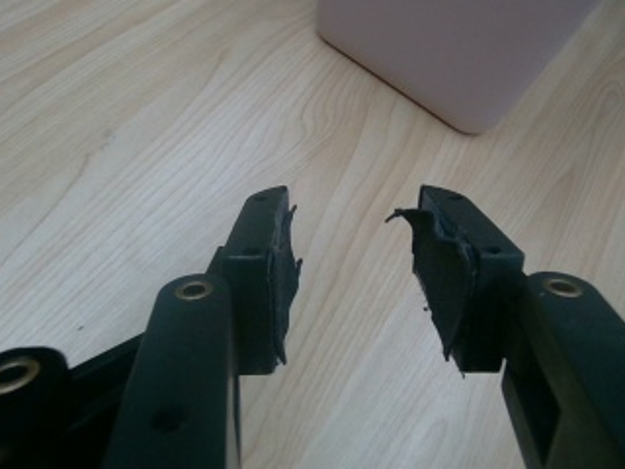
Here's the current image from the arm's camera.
(1) depth of the box near <459, 53>
Answer in a sentence.
Solution: Looking through the camera, the box near <459, 53> is about 9.4 in away.
(2) please estimate depth for the spot at <512, 280>
Answer in a sentence.
Solution: The camera sees the spot at <512, 280> at a depth of 3.1 in.
(3) What's nearer the camera in this picture, the spot at <520, 198> or the spot at <49, 174>? Answer in a sentence.
Solution: Comparing the spot at <520, 198> and the spot at <49, 174>, the smaller distance from the camera belongs to the spot at <49, 174>.
(4) The spot at <598, 296> or the spot at <325, 88>: which one is farther away from the camera? Answer in a sentence.
Solution: Between the spot at <598, 296> and the spot at <325, 88>, the greater distance from the camera belongs to the spot at <325, 88>.
